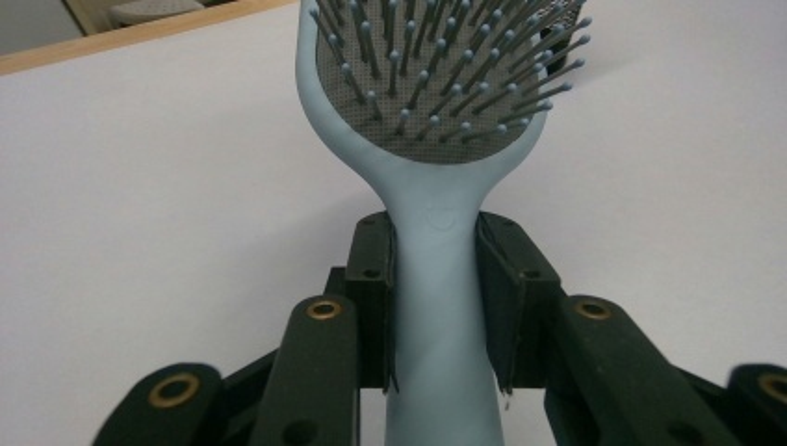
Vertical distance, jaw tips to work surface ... 2.2 in
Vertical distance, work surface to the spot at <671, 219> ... 0.0 in
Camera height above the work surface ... 5.9 in
